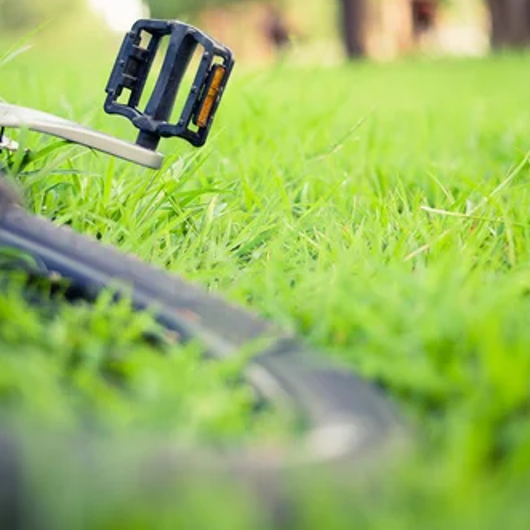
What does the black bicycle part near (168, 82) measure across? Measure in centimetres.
9.1 cm
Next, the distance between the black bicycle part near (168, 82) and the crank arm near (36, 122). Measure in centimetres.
12.3 cm
